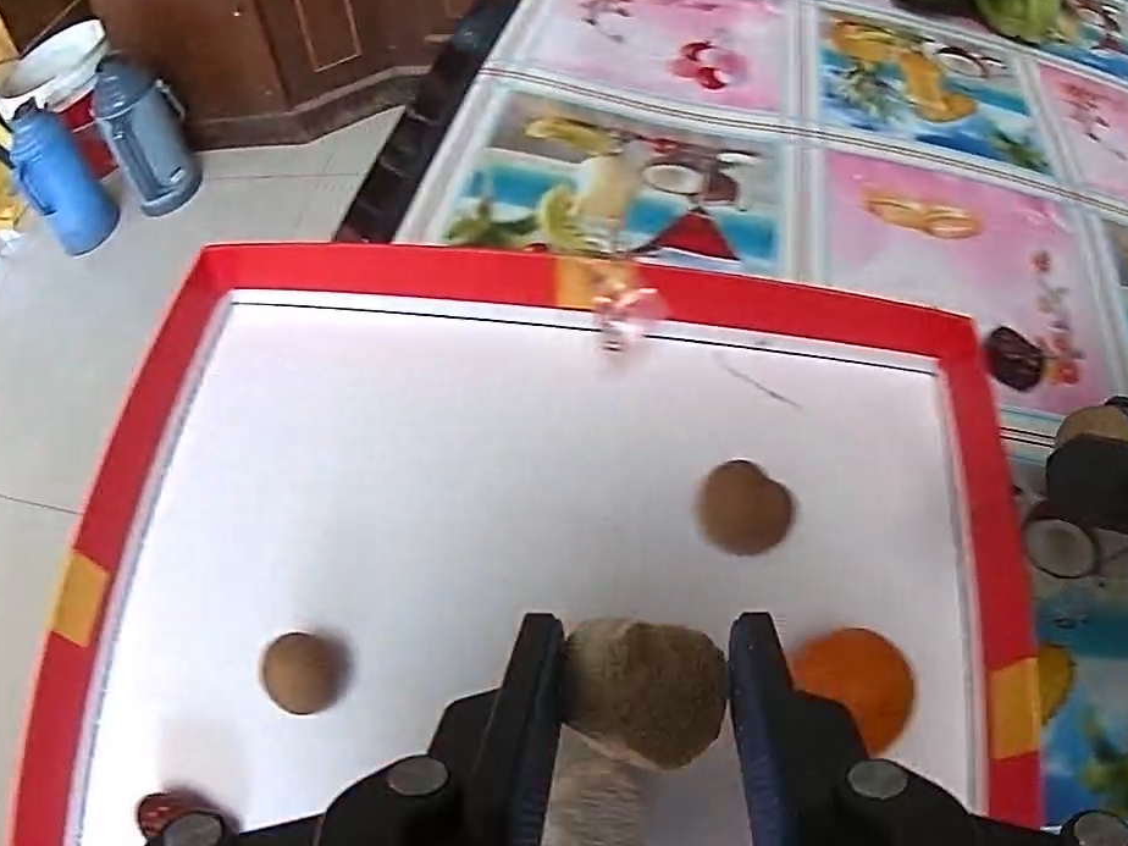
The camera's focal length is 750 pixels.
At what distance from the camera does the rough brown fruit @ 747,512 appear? Approximately 196 millimetres.
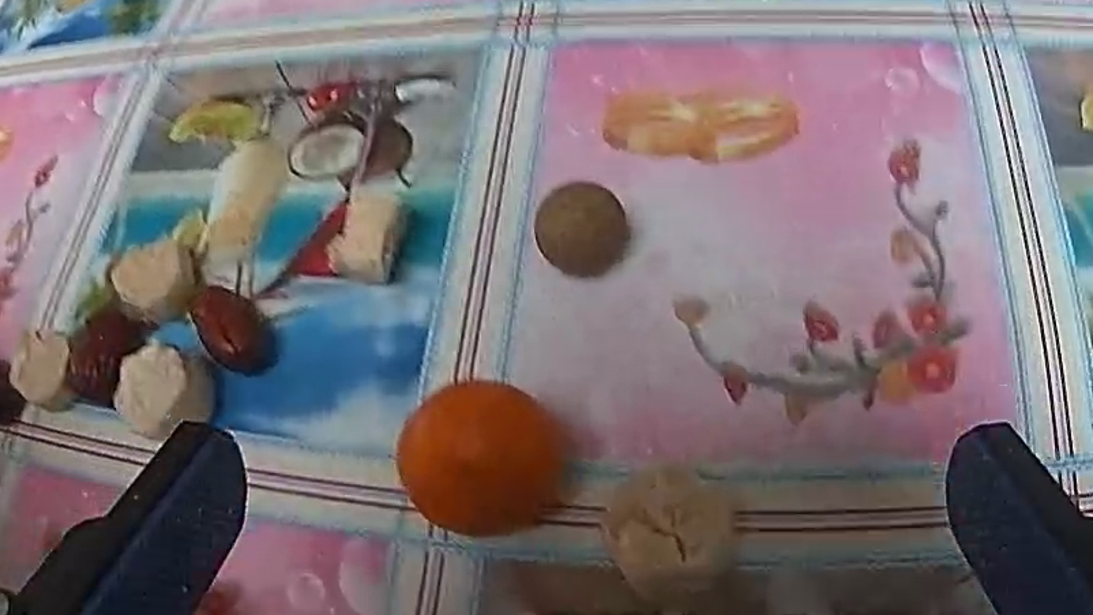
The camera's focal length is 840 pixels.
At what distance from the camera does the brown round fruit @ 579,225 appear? Approximately 200 millimetres.
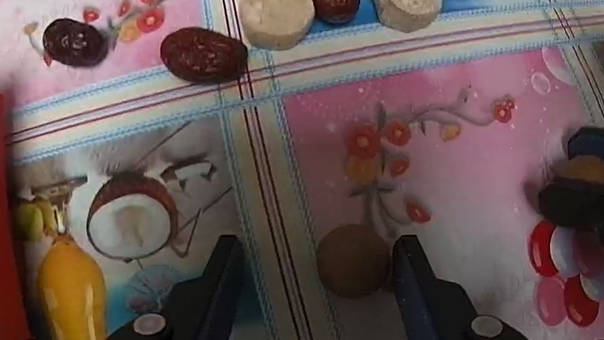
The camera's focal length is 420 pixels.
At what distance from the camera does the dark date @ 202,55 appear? Approximately 133 millimetres.
